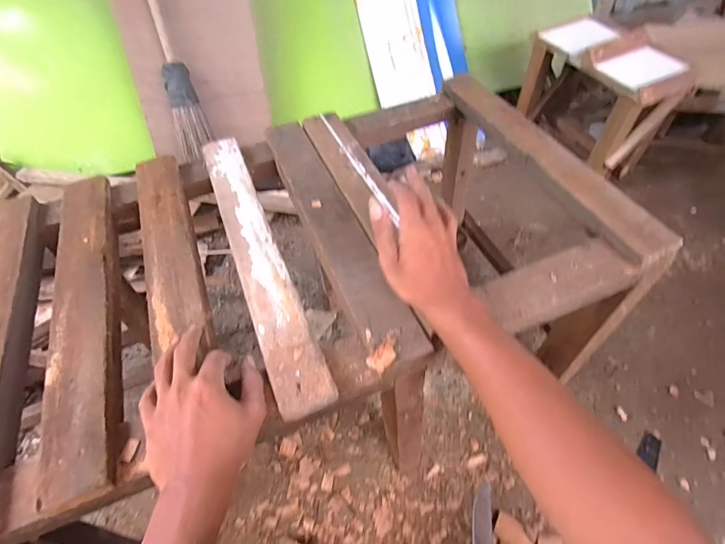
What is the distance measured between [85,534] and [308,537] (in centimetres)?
33.7

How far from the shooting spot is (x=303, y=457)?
77.2 centimetres

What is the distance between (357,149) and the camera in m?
0.62

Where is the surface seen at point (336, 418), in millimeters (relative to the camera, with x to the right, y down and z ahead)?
(-50, 282, 813)

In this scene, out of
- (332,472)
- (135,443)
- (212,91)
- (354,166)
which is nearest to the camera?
(135,443)

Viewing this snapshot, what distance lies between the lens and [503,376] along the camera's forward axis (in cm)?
33.3

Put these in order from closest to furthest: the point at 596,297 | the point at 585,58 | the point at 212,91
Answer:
the point at 596,297
the point at 585,58
the point at 212,91

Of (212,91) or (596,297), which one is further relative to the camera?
(212,91)

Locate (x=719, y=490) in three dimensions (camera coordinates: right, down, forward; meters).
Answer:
(0.595, 0.364, 0.701)

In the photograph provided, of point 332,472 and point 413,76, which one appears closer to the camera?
point 332,472

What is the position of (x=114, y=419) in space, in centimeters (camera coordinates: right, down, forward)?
(-23.9, 14.2, 40.6)

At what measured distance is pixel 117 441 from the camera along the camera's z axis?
39.6 centimetres

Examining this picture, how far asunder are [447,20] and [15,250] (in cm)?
125.0

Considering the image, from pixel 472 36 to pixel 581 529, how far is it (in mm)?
1428

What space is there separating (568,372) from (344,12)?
113.8 centimetres

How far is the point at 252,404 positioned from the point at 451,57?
1258mm

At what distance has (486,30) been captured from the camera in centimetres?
132.5

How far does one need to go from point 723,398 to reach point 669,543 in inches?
30.47

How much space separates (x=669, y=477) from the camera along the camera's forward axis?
0.72 meters

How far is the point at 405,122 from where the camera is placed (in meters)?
0.71

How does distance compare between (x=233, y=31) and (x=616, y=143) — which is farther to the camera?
(x=233, y=31)

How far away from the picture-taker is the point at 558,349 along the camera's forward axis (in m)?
0.71

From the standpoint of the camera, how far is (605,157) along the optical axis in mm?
1055
